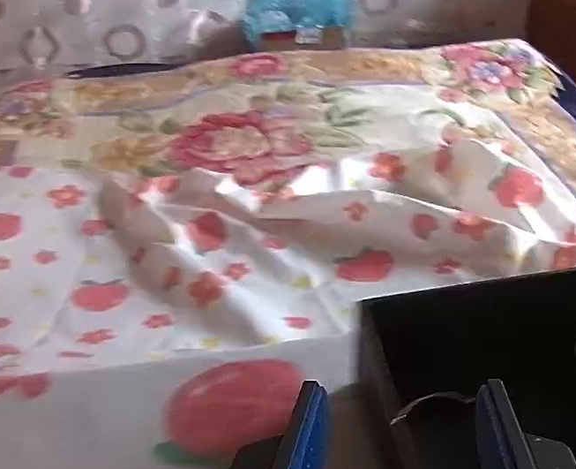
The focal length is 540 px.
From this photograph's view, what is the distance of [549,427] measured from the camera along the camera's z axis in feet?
0.717

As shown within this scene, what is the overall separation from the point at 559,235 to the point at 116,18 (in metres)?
1.685

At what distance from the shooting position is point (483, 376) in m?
0.243

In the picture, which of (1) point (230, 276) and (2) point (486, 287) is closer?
(2) point (486, 287)

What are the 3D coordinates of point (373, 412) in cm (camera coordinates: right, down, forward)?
(3.5, 7.6, 22.0)

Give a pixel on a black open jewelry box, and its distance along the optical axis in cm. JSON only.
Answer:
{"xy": [406, 341], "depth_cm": 23.1}

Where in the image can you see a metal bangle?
[437, 412]

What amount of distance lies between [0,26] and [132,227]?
1.434 m

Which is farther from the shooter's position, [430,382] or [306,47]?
[306,47]

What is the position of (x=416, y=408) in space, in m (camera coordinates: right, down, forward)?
(0.057, 0.080, 0.235)

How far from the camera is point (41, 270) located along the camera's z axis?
0.711 meters

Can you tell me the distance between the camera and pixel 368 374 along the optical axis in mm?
214

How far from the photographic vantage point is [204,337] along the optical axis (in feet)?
1.949

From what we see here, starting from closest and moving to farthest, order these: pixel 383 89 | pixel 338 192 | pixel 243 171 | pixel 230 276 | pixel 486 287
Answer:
pixel 486 287
pixel 230 276
pixel 338 192
pixel 243 171
pixel 383 89

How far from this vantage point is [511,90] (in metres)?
1.170

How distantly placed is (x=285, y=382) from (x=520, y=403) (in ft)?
0.376

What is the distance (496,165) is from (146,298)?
20.22 inches

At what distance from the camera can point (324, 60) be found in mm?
1260

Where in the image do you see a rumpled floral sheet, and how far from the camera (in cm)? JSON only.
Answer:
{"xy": [265, 155], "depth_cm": 97.2}

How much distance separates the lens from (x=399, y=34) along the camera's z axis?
6.403 ft
